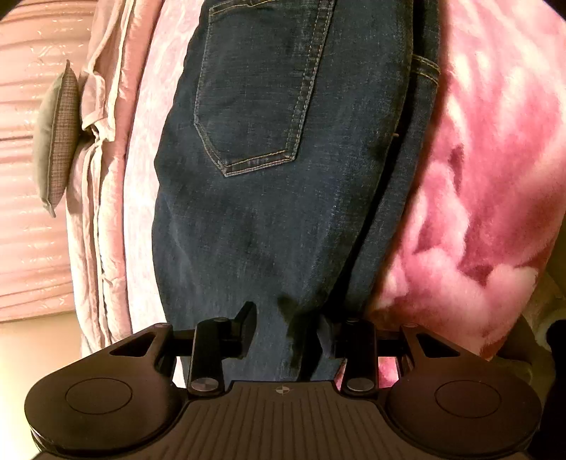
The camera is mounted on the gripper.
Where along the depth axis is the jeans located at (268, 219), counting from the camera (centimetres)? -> I'd estimate 13.7 cm.
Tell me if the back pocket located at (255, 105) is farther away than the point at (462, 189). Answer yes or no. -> Yes
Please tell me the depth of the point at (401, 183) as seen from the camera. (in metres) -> Depth: 0.106 m.
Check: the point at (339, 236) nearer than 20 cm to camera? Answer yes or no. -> Yes
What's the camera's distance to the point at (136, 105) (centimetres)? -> I'd say 48.6 cm.
